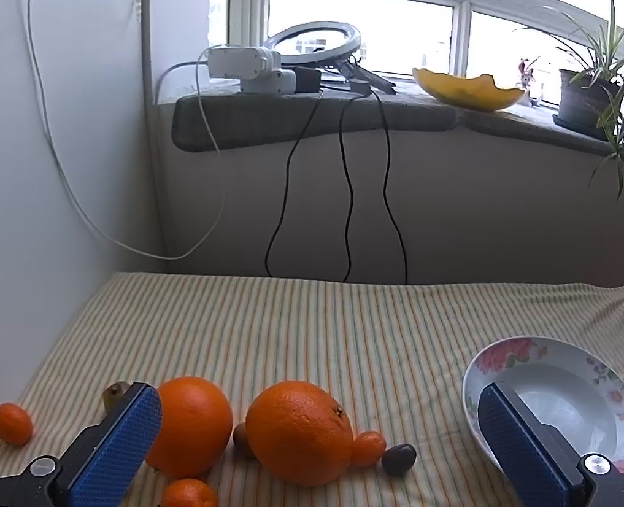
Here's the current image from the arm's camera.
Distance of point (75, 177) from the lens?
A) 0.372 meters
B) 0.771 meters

A

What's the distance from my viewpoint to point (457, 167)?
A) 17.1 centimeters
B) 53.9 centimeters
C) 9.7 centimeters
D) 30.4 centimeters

B

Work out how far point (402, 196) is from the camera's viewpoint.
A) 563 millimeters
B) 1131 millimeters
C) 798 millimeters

A

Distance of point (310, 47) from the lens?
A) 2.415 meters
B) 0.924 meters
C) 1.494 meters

B

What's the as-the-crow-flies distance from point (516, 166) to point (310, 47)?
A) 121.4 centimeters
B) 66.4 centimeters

B

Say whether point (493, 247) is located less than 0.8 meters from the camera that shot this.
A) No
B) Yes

B

